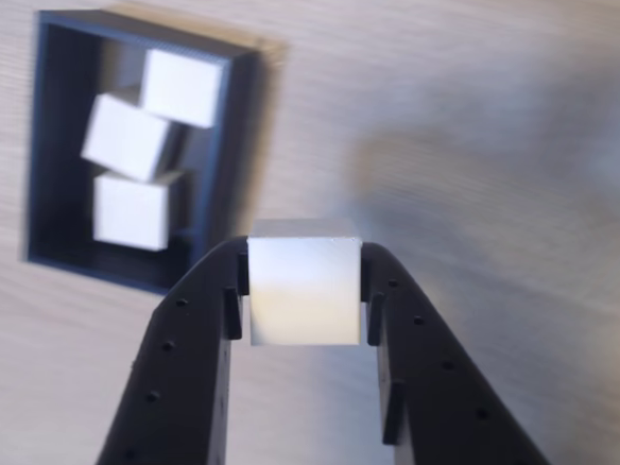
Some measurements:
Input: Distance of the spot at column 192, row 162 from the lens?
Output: 0.194 metres or so.
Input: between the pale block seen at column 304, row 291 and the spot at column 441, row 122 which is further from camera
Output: I'd go with the spot at column 441, row 122.
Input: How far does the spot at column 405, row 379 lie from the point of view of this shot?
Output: 0.083 metres or so.
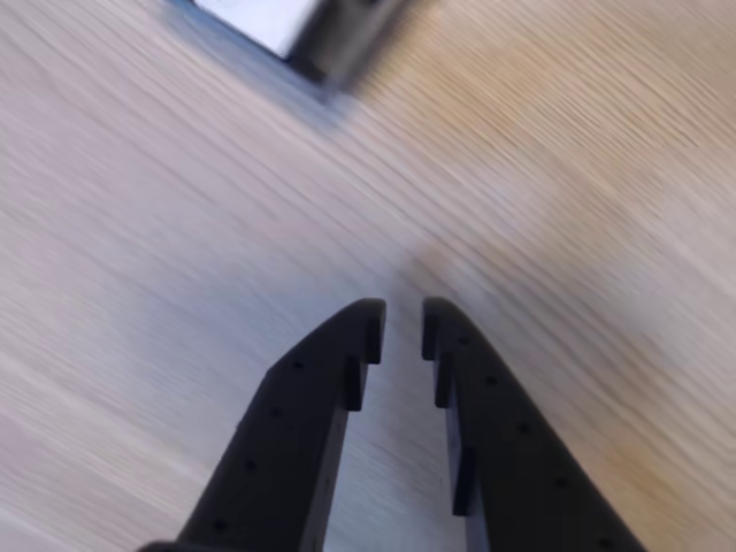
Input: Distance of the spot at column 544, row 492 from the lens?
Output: 0.069 metres or so.
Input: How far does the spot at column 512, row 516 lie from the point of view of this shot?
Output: 0.066 metres or so.
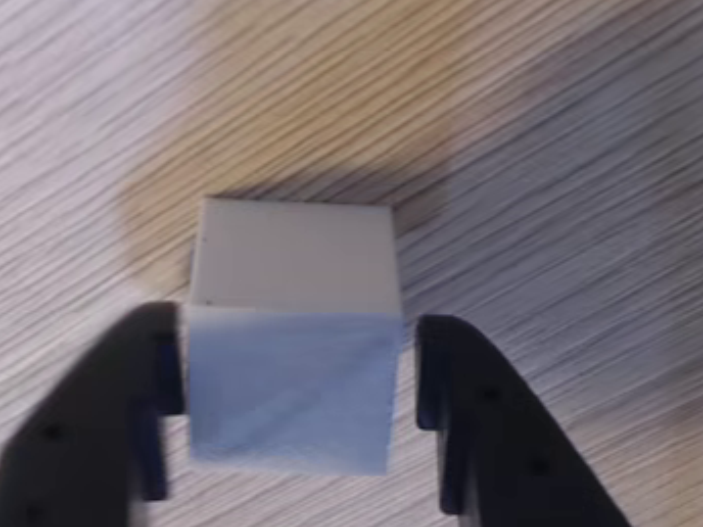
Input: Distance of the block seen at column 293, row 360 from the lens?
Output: 0.117 metres or so.
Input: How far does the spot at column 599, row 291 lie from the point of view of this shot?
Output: 0.150 metres or so.
